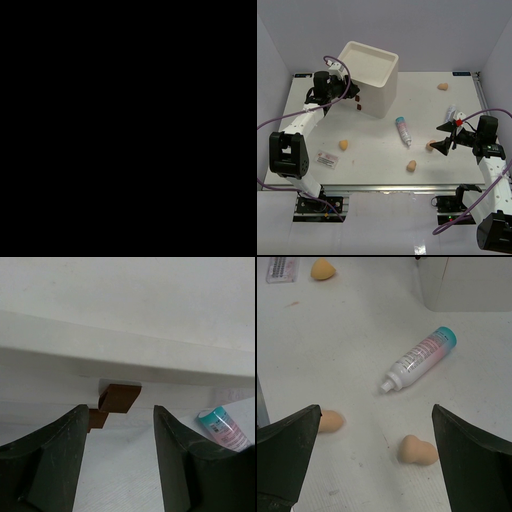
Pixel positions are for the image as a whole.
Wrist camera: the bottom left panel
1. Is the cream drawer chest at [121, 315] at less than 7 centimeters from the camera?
No
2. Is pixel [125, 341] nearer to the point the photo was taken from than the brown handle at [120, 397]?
Yes
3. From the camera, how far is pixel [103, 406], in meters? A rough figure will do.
About 0.15 meters.
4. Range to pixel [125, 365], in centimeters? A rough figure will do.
Estimated at 10 centimeters.
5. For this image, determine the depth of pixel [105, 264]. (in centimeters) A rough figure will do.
13 centimeters.
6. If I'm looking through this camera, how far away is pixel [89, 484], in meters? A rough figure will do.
About 0.31 meters from the camera.
